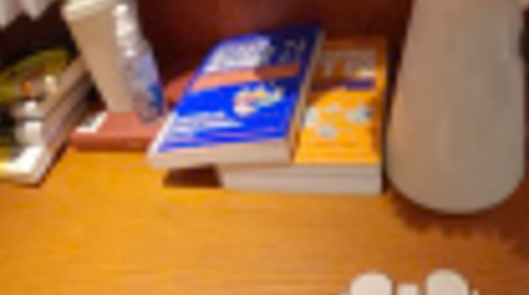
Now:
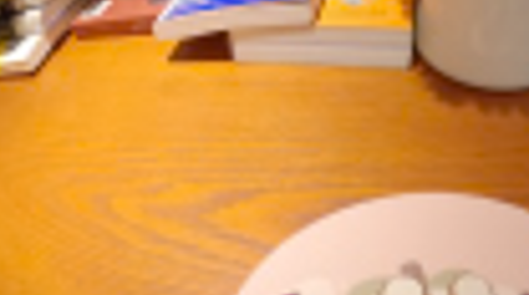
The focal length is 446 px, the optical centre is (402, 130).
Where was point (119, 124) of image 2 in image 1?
[124, 247]
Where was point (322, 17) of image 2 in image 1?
[299, 155]
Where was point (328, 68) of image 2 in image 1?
[307, 196]
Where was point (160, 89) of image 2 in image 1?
[158, 212]
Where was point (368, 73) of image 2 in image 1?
[344, 201]
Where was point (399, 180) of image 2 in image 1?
out of view
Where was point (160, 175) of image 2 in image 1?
out of view
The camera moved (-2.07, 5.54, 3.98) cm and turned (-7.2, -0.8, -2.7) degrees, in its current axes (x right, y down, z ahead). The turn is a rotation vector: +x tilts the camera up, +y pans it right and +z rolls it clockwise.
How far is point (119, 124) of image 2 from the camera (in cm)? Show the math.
In image 1: (124, 247)
Lens distortion: too large to triangulate
Depth by eye ≈ 30.7 cm
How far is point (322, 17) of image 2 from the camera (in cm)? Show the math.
In image 1: (299, 155)
Lens distortion: small
Corrected for the turn = (299, 155) rotated by (7.2, 0.8, 2.7) degrees = (306, 94)
Parallax in y = 94 − 17 = 77 px
Pixels from centre = 94 − 130 = -36 px
Depth = (focal length × move down − pixels from centre × move ahead) / parallax = (446 × 5.54 − (-36) × 3.98) / 77 = (2470.84 − (-143.28)) / 77 = 2614.12 / 77 = 33.9 cm
